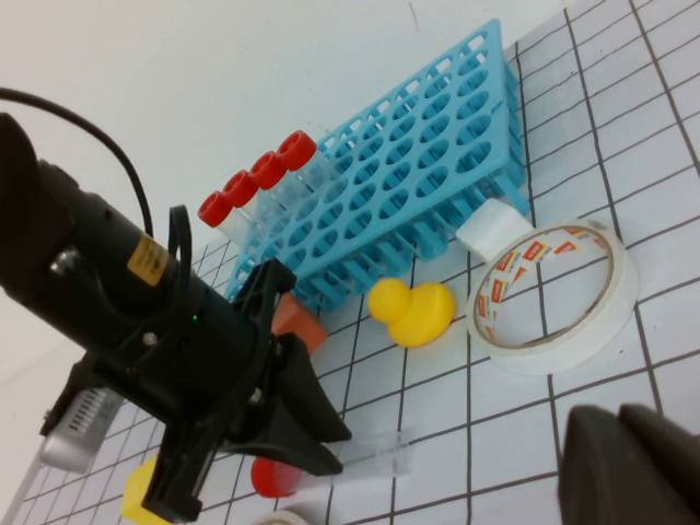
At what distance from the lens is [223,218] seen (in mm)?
559

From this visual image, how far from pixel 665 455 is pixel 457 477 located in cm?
25.6

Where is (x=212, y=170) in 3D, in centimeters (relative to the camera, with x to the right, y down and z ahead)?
(-14.5, -11.5, 74.3)

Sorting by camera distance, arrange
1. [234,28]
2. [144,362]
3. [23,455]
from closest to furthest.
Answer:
[144,362]
[234,28]
[23,455]

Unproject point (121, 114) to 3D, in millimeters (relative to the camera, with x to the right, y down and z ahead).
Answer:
(-232, -168, 703)

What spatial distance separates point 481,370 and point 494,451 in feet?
0.170

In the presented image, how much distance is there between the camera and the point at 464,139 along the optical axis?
44.8cm

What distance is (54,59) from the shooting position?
665mm

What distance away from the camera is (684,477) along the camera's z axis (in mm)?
89

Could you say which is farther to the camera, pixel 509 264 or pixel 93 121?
pixel 93 121

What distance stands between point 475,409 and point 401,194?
166mm

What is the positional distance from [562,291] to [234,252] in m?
0.423

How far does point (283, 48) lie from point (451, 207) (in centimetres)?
27.9

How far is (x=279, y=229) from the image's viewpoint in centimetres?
54.3

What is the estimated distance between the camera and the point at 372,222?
45.7 centimetres

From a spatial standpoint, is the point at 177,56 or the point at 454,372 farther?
the point at 177,56

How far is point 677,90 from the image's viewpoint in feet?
1.340

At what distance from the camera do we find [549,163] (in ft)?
1.471

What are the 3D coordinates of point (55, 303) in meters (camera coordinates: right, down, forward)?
(-0.118, 0.013, 0.274)

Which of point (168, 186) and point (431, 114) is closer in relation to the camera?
point (431, 114)

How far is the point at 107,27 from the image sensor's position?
24.89 inches

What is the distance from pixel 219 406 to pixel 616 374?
0.187m

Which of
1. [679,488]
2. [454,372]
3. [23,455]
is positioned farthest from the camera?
[23,455]
